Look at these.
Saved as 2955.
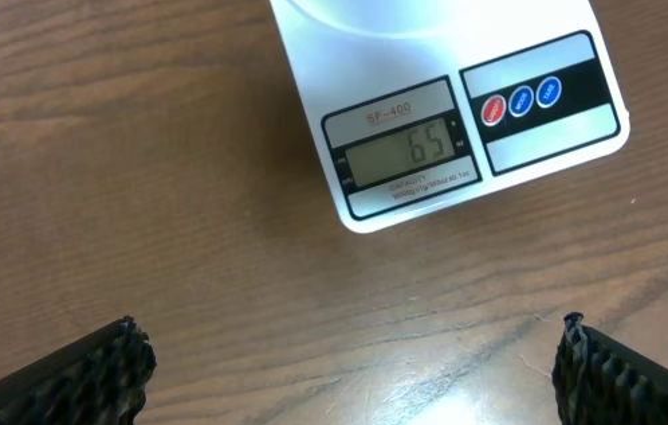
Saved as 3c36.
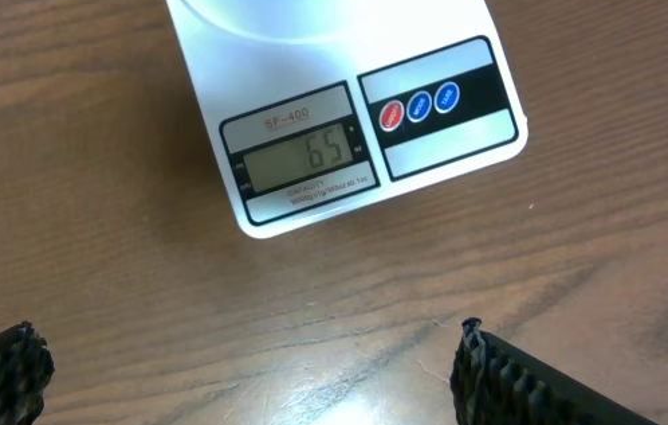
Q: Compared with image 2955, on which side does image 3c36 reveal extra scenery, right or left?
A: right
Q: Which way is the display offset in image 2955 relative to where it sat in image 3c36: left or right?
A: right
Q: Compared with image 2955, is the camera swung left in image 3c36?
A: no
